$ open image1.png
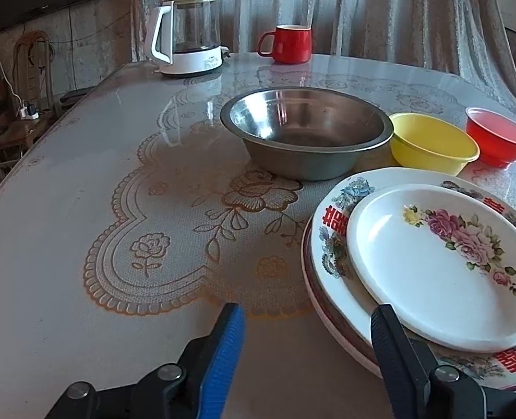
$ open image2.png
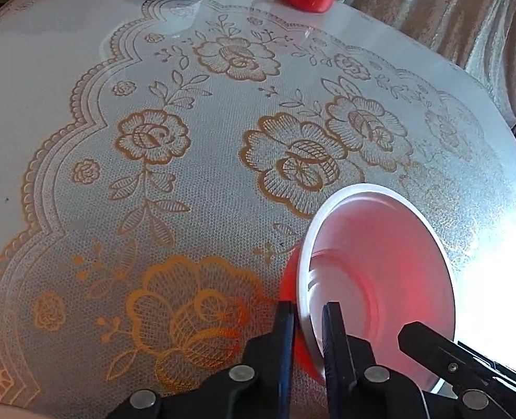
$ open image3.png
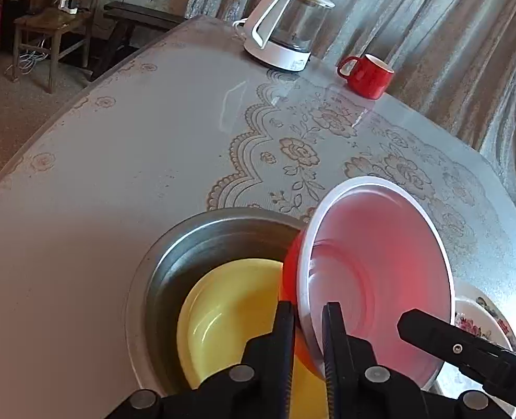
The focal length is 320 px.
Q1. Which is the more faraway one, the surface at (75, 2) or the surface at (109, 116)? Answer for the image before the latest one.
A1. The surface at (75, 2)

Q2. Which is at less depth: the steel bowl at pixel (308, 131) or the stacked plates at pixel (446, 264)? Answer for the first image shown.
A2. The stacked plates

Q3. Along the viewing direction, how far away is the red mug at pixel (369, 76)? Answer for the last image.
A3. 0.645 m

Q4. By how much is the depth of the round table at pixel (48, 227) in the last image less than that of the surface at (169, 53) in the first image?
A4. 0.340 m

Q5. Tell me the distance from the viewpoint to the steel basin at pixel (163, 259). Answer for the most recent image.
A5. 0.180 m

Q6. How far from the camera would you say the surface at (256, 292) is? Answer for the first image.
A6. 0.210 m

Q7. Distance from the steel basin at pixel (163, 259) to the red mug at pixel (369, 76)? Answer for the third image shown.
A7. 0.642 m

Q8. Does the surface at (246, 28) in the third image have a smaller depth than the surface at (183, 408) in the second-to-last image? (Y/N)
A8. N

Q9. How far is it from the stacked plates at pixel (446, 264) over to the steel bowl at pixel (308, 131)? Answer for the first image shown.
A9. 0.219 m

